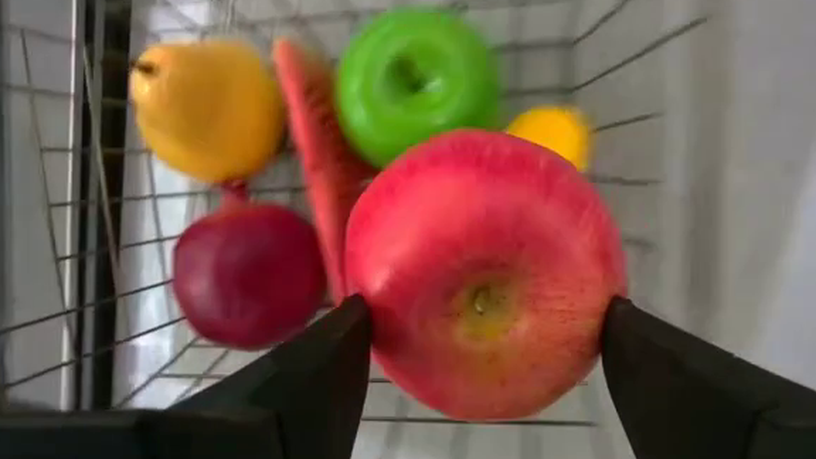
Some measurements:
Operator: If a scanner swept across the photo starting from its right edge, which would it reach first, the lemon or the dark red fruit at <250, 275>? Answer in JSON.
Robot: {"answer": "the lemon"}
Operator: If you set aside whichever of the red apple at <483, 271> and the lemon is farther from the camera, is the red apple at <483, 271> what remains? Answer in JSON.
Robot: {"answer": "yes"}
Operator: Poking the lemon so it moves away from the image's vertical centre line: right or left side? Answer in JSON.
Robot: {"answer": "left"}
Operator: If something is placed just right of the red apple at <483, 271> in the picture, is it on the side of the red apple at <483, 271> that faces the yellow pear? Answer in JSON.
Robot: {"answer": "no"}
Operator: With the camera looking straight north, which compass direction, east or west, leads from the yellow pear toward the red apple at <483, 271>? Answer in JSON.
Robot: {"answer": "east"}
Operator: Does the dark red fruit at <250, 275> come after or before the image centre in a left-to-right scan? Answer in JSON.
Robot: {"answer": "before"}
